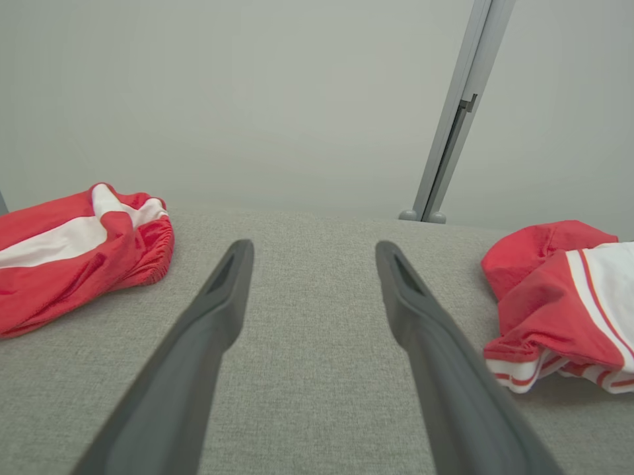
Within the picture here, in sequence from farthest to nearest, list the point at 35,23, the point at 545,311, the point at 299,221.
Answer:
the point at 35,23
the point at 299,221
the point at 545,311

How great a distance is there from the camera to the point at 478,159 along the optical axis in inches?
26.76

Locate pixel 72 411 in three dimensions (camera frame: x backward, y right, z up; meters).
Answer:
(-0.190, -0.144, -0.103)

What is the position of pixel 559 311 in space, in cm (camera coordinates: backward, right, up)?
(-19.6, 15.1, -4.6)

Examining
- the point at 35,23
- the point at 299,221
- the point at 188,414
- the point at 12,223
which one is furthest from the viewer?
the point at 35,23

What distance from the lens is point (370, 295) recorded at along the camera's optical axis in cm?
29.2

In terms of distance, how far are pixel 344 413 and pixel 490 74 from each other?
645mm

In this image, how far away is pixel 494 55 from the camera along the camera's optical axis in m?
0.57

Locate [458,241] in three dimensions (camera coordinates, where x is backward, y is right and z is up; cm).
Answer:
(-39.9, 17.6, -0.6)

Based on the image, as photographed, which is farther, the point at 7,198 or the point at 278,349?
the point at 7,198

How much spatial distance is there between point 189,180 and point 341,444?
25.59 inches

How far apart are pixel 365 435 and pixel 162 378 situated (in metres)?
0.17

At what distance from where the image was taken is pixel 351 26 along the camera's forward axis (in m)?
0.55

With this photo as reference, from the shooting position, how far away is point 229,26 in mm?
554

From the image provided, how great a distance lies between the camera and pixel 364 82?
0.60 m

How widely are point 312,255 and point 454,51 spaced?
0.49 m

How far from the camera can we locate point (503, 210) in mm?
744

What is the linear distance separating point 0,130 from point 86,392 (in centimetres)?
76.8

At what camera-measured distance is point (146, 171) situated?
70.5 cm

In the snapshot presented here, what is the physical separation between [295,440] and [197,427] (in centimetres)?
14.6

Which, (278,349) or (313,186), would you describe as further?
(313,186)

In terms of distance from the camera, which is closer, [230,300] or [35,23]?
[230,300]

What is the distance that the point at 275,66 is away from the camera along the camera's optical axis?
58.9 cm
